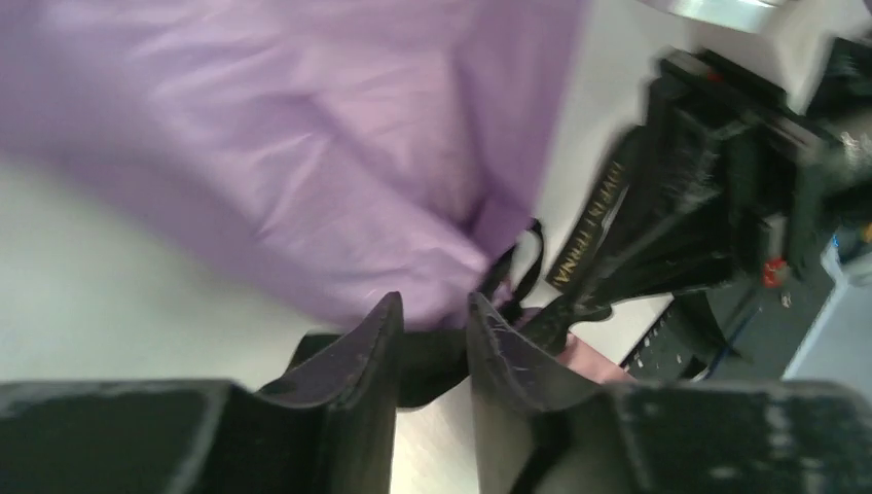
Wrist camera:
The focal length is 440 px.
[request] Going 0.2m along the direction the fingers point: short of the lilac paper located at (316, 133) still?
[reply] No.
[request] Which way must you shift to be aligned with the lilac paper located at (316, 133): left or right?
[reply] Left.
